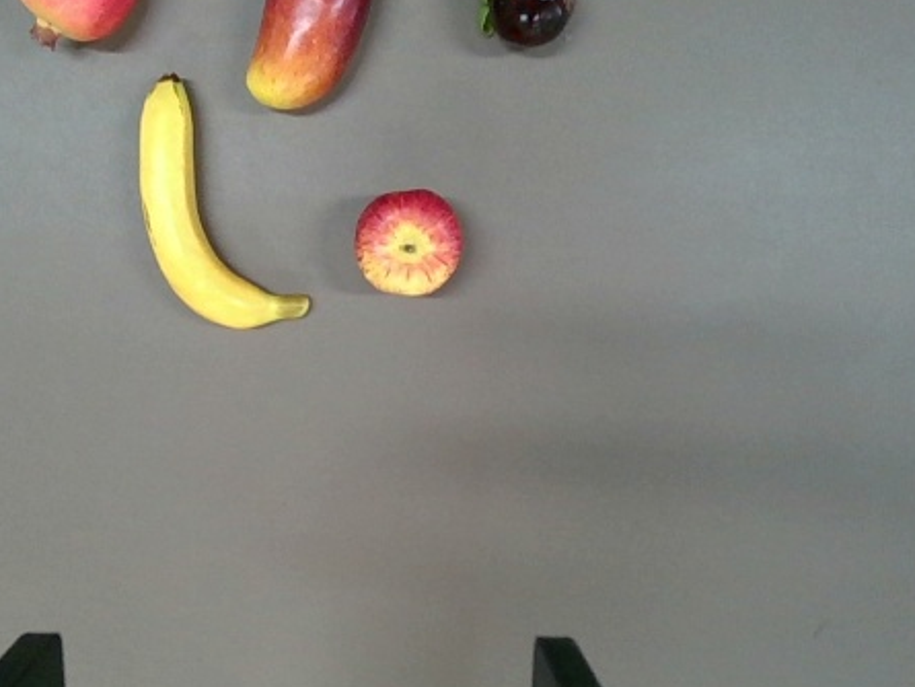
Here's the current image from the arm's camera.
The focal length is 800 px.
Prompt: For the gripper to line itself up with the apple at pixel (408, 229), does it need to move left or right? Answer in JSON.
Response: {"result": "right"}

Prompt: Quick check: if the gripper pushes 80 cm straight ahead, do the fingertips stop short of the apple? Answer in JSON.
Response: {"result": false}

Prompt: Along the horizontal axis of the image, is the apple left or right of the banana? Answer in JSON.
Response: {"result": "right"}

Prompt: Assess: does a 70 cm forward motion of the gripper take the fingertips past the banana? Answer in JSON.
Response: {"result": true}

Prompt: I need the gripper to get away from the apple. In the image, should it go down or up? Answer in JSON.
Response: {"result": "down"}

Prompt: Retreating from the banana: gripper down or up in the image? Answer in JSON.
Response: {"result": "down"}

